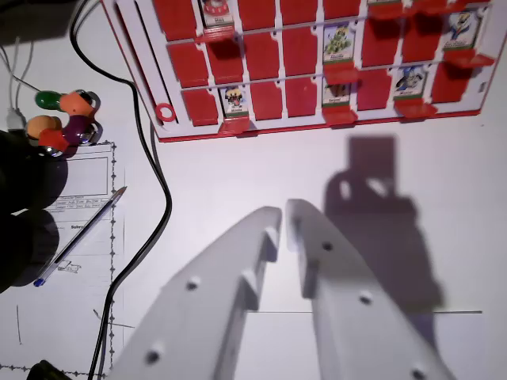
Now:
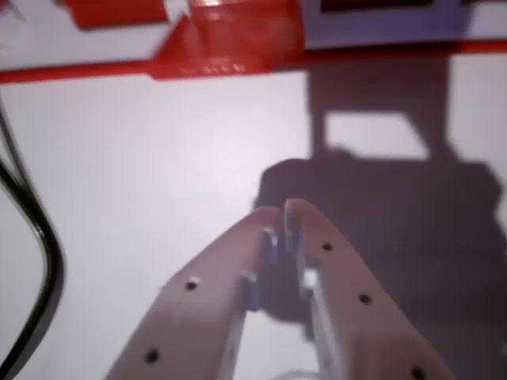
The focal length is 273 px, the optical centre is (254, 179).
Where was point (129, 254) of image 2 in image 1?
[197, 199]
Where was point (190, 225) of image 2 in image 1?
[219, 187]
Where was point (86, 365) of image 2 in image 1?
[172, 251]
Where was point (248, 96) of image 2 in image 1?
[239, 144]
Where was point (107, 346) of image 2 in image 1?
[183, 240]
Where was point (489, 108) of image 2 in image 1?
[309, 145]
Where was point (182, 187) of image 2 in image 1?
[217, 174]
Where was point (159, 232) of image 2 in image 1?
[208, 190]
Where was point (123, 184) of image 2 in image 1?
[197, 174]
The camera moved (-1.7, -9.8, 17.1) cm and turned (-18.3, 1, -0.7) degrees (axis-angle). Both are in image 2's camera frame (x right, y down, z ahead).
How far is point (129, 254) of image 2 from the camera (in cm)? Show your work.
In image 1: (197, 199)
Lens distortion: small
Corrected for the turn = (197, 199) rotated by (18.3, -1, 0.7) degrees = (191, 110)
Disparity in y = 110 - 254 = -144 px
Pixels from centre = 110 - 179 = -69 px
Depth = (focal length * move down - pixels from centre * move ahead) / disparity = (273 * (-9.8) - (-69) * 17.1) / (-144) = (-2675.4 - (-1179.9)) / (-144) = -1495.5 / (-144) = 10.4 cm
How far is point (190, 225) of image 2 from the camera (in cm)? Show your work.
In image 1: (219, 187)
Lens distortion: small
Corrected for the turn = (219, 187) rotated by (18.3, -1, 0.7) degrees = (213, 97)
Disparity in y = 97 - 225 = -128 px
Pixels from centre = 97 - 179 = -82 px
Depth = (focal length * move down - pixels from centre * move ahead) / disparity = (273 * (-9.8) - (-82) * 17.1) / (-128) = (-2675.4 - (-1402.2)) / (-128) = -1273.2 / (-128) = 9.9 cm
